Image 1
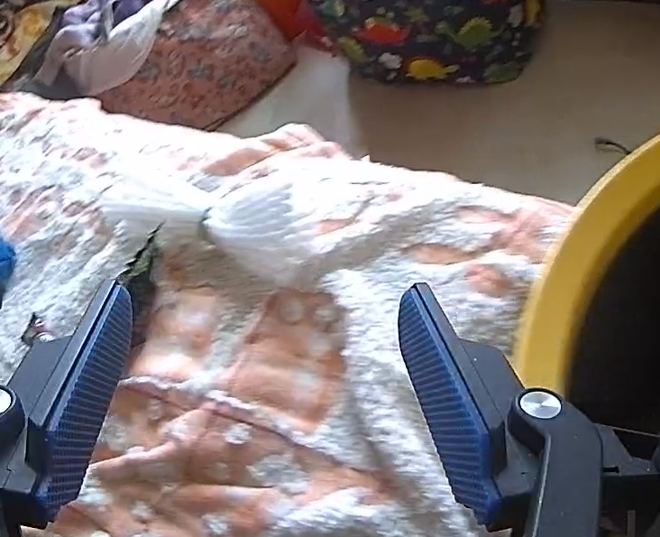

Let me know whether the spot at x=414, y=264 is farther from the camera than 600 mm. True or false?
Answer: False.
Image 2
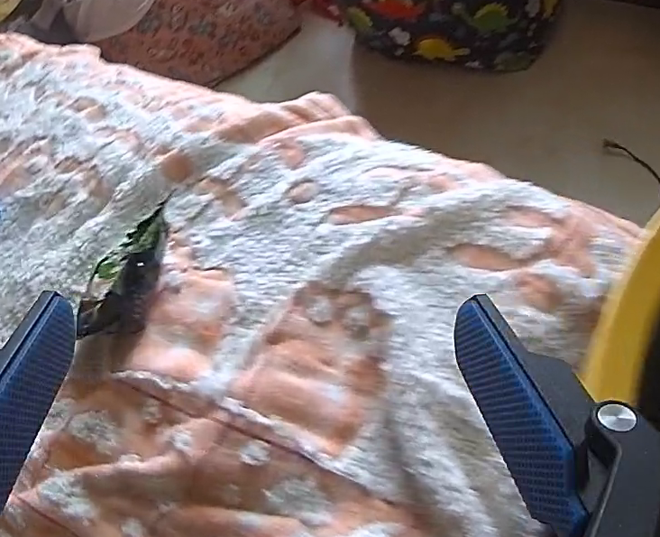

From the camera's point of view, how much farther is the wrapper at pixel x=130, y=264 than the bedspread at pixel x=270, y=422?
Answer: 35 mm.
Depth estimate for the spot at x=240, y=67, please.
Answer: 1344 mm.
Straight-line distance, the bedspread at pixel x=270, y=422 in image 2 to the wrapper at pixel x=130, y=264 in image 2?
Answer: 95 mm.
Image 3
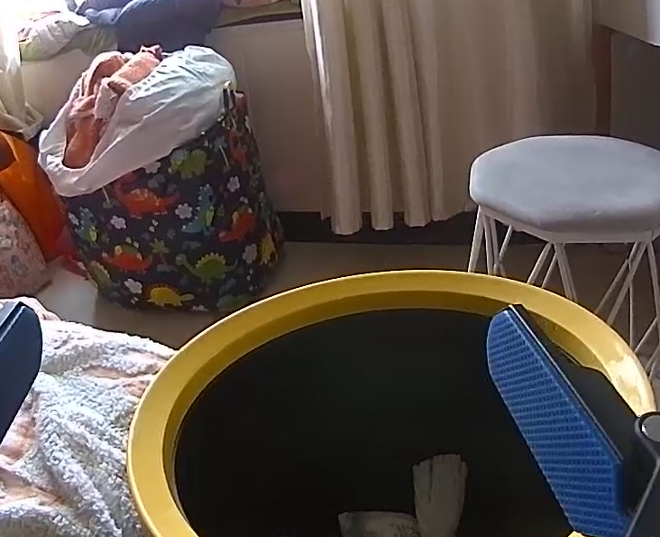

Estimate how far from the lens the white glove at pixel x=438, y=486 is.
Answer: 409 mm.
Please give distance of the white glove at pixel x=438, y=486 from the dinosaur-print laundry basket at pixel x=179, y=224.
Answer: 926 mm.
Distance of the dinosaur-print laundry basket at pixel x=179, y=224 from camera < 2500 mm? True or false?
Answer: True.
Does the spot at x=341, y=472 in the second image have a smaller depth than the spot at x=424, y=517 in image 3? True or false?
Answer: True.
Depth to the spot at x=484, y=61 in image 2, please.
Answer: 1069 mm.
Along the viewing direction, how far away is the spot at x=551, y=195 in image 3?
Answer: 695 mm.
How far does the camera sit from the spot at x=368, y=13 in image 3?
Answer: 1144 mm.
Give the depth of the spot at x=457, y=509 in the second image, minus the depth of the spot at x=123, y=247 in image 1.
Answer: -169 mm.
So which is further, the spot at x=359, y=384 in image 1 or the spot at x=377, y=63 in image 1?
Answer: The spot at x=377, y=63 in image 1.
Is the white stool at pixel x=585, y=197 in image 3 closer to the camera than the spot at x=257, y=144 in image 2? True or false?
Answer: False.
